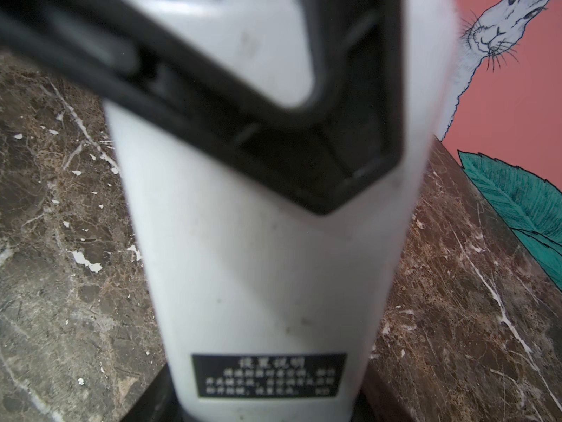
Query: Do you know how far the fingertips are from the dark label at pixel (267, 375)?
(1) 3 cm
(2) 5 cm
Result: (2)
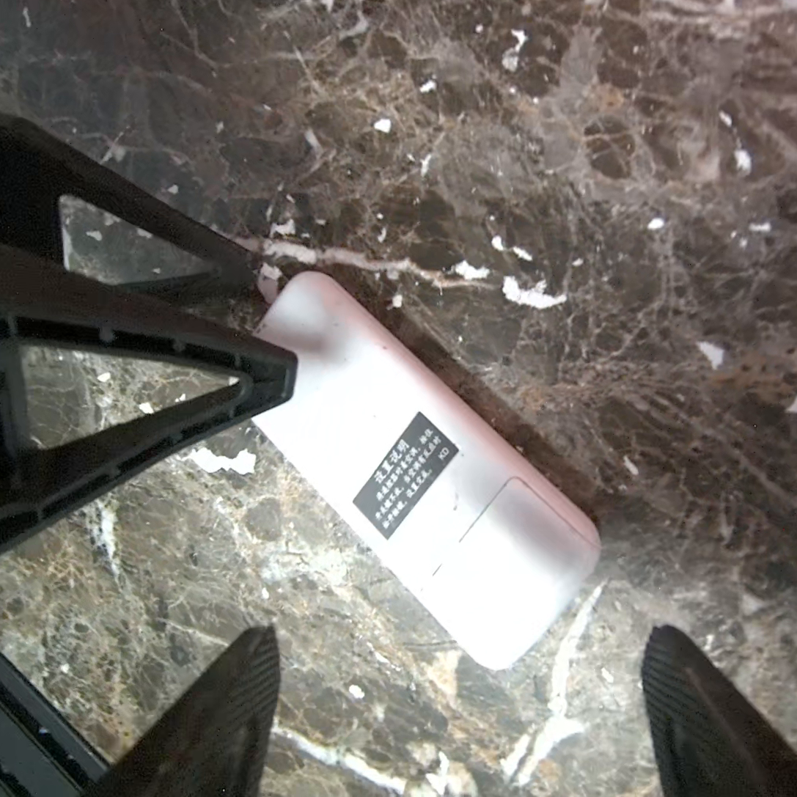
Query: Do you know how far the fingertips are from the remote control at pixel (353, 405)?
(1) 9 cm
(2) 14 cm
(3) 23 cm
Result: (1)
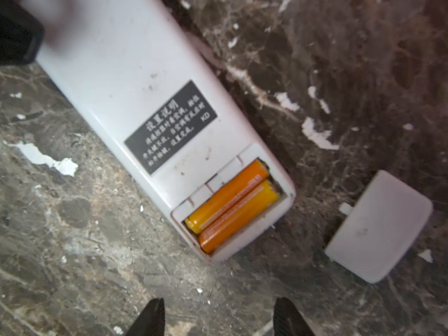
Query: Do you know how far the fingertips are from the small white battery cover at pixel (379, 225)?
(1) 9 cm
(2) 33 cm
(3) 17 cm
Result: (1)
